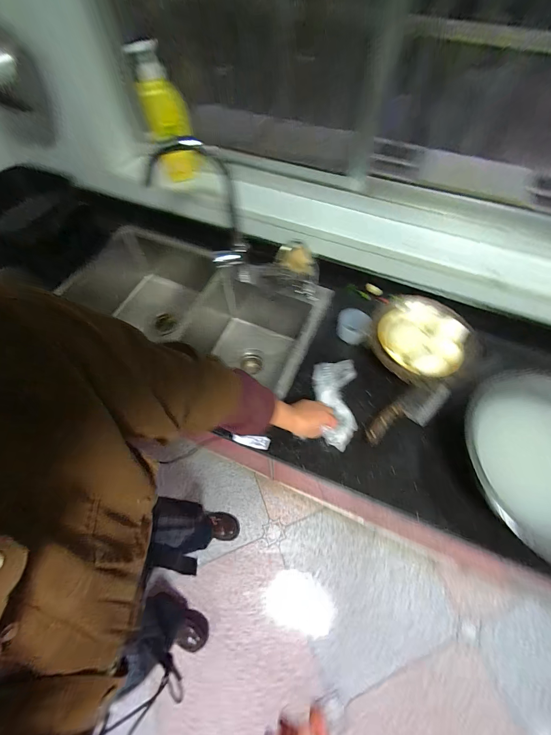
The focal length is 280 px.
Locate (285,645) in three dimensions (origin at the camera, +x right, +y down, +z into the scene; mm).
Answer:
(36, 986, 1003)

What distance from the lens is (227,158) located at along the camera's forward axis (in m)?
0.825

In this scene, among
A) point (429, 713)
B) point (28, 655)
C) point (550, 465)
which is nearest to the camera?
point (28, 655)

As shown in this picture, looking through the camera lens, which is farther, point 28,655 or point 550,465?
point 550,465

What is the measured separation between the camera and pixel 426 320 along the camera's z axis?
26.28 inches

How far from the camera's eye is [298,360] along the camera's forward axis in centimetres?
71.6

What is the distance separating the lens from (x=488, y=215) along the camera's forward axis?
693mm

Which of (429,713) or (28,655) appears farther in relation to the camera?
(429,713)

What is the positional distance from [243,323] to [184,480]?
759 mm

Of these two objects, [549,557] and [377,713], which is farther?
[377,713]

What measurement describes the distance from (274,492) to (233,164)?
3.947 ft

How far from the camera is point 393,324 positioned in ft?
2.199

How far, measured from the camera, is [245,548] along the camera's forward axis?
113.9 cm

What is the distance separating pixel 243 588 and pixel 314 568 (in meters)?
0.283

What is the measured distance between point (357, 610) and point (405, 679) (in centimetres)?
22.4

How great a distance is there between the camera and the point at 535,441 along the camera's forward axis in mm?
634

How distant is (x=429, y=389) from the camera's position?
640mm

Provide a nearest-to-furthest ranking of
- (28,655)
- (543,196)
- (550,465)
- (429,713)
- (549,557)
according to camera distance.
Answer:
(28,655) → (549,557) → (550,465) → (543,196) → (429,713)

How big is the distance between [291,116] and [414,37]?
421 mm

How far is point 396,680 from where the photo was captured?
3.123 ft

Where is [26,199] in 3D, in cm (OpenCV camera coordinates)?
(-78.8, -53.0, 89.6)

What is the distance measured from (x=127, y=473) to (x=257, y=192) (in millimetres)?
859

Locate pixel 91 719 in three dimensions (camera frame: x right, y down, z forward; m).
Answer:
(-0.134, 0.257, 0.207)
